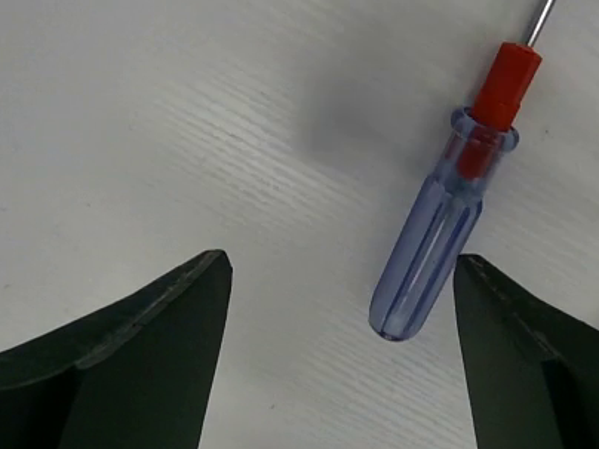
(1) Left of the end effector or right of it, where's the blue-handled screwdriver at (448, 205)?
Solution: Right.
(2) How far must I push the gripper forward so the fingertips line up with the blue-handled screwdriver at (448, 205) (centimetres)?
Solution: 2.6 cm.
